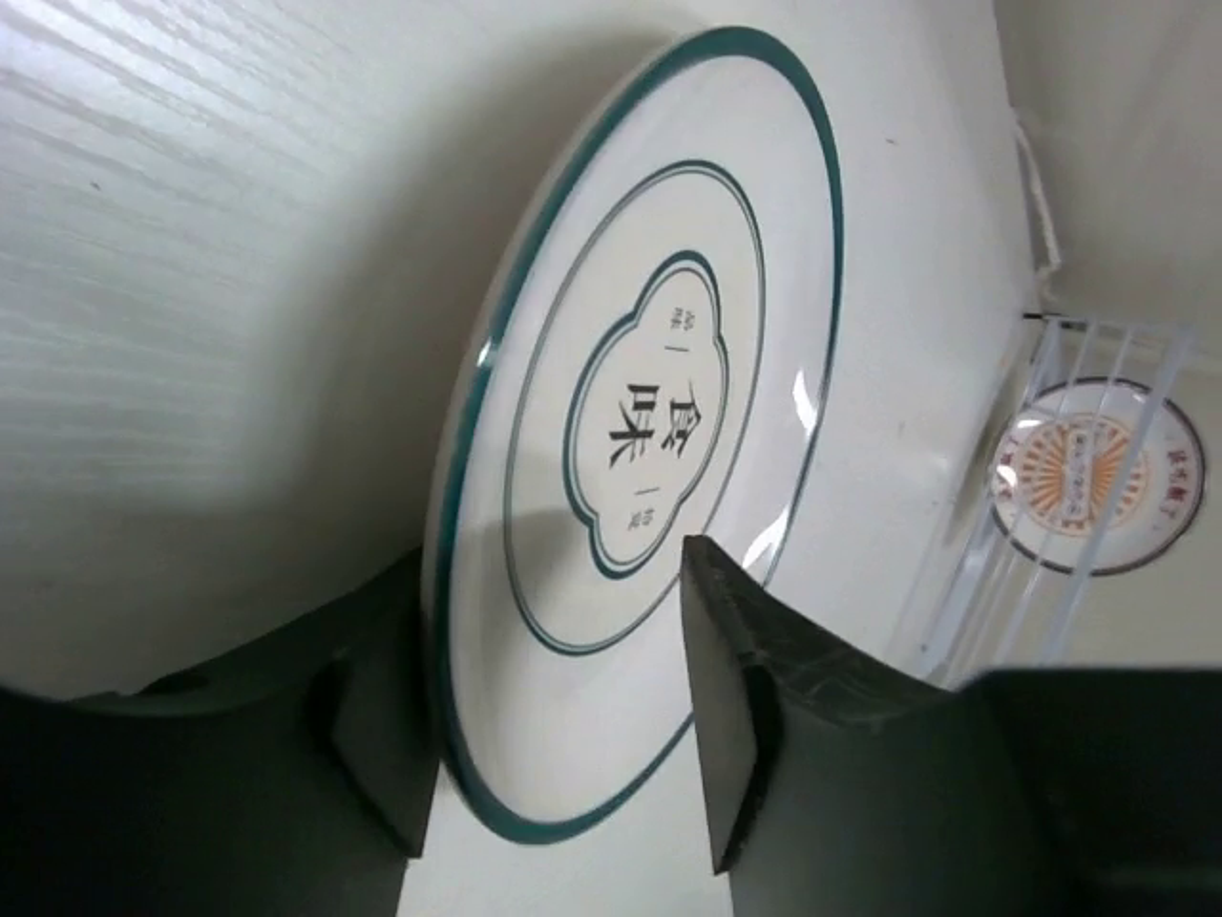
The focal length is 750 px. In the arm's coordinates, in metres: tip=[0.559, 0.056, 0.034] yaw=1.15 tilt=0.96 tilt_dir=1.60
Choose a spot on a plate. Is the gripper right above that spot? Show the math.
Plate: at (642, 390)
Going straight down, the gripper lands at: (556, 543)
Error right in the picture: about 0.031 m
Error up in the picture: about 0.022 m
Picture right, in the arm's axes = (cos(yaw), sin(yaw)) = (cos(1.15), sin(1.15)) = (0.408, 0.913)
Picture up, in the arm's axes = (-sin(yaw), cos(yaw)) = (-0.913, 0.408)
Move = error right * picture right + error up * picture up = 0.031 * (0.408, 0.913) + 0.022 * (-0.913, 0.408) = (-0.007, 0.037) m
Goal = tip + move = (0.559, 0.056) + (-0.007, 0.037) = (0.552, 0.093) m
Length of the move = sqrt((-0.007)^2 + 0.037^2) = 0.038 m
Lined up (within 0.02 m)? 0.038 >= 0.02, so no
